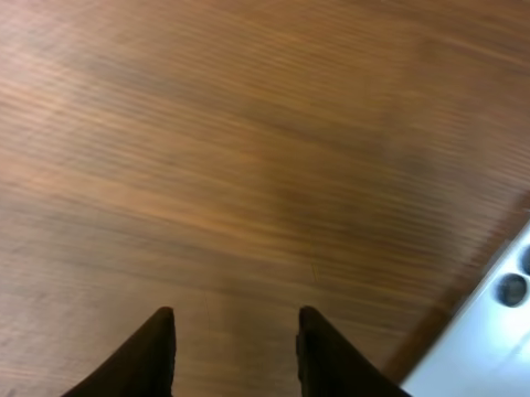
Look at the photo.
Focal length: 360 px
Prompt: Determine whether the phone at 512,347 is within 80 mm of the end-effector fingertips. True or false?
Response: False

